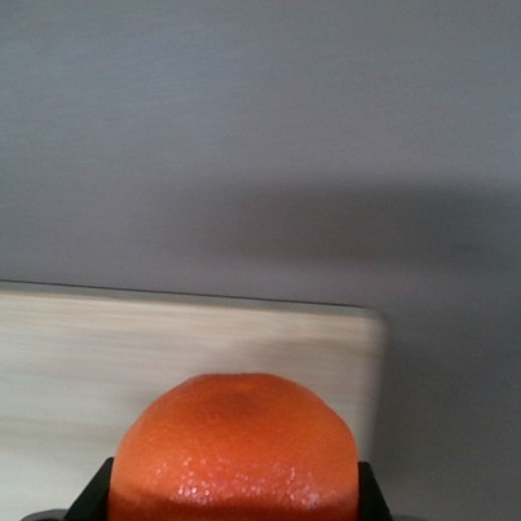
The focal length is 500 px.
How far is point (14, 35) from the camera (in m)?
0.185
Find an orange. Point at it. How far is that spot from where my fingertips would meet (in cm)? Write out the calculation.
Where the fingertips would meet: pixel (237, 498), depth ≈ 16.4 cm
Orange: pixel (232, 504), depth ≈ 12.0 cm
Forward = object depth - fingertip depth = 12.0 - 16.4 = -4.4 cm
Right of the fingertips ≈ 0.1 cm
Down from the fingertips ≈ -1.5 cm
Straight-line distance = √(forward² + right² + down²) = √((-4.4)² + 0.1² + (-1.5)²) = 4.6 cm
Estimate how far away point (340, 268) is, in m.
0.209
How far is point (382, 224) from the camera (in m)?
0.204
